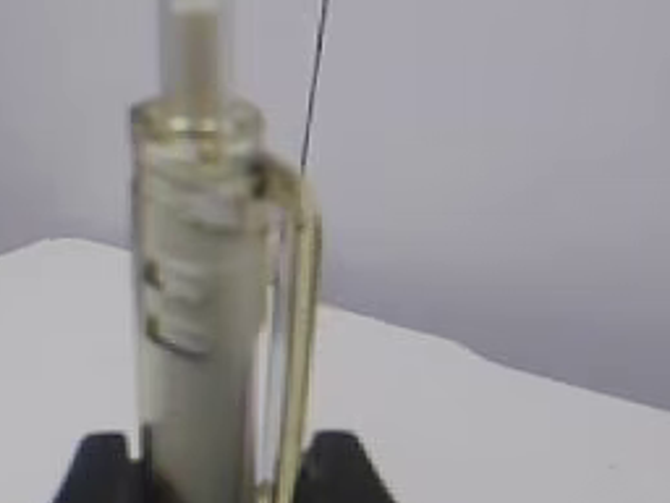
What distance is the pen at [213, 383] from the camera at? Answer: 10.9 cm.
please estimate depth for the spot at [291, 77] Answer: 118.2 cm.
Find the distance between the spot at [231, 472] and the camera. Answer: 11.1 cm.
Am I right that the spot at [179, 77] is closer to the camera than the spot at [124, 93], or not? Answer: Yes.
Please compare the spot at [119, 168] and the spot at [121, 313] and say which is nearer to the camera. Answer: The spot at [121, 313].
What is the depth value of the spot at [634, 276]? Answer: 112.1 cm.
